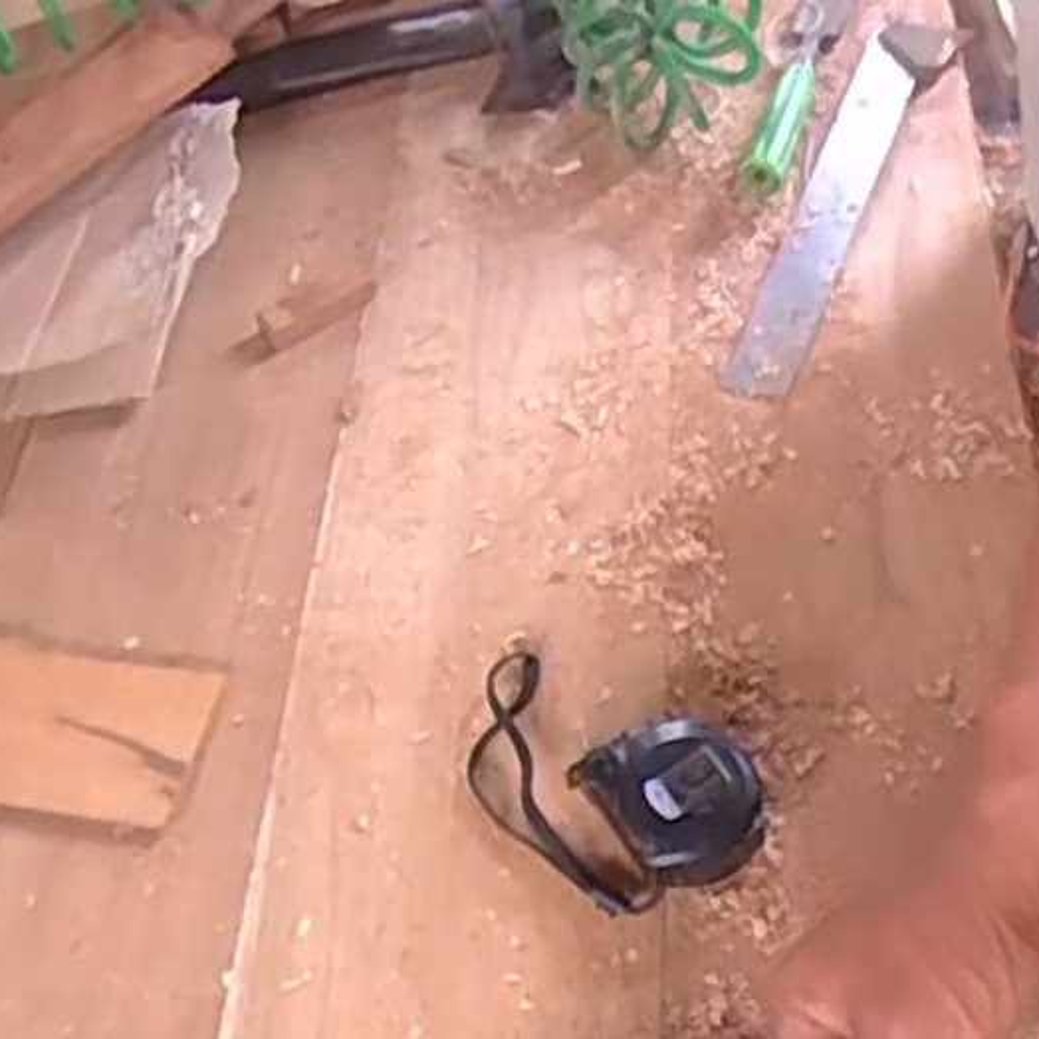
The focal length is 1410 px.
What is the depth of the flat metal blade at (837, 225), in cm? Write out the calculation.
Endpoints: (926, 23), (738, 396)
Physical size ≈ 23.5 cm
Apparent size = sqrt((926 - 738)^2 + (396 - 23)^2) = 418 px
Distance from the camera = focal length * physical size / apparent size = 1410 * 23.5 / 418 = 79.3 cm
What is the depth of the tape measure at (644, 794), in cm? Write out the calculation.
Endpoints: (473, 743), (754, 855)
Physical size ≈ 12.4 cm
Apparent size = sqrt((754 - 473)^2 + (855 - 743)^2) = 302 px
Distance from the camera = focal length * physical size / apparent size = 1410 * 12.4 / 302 = 57.9 cm
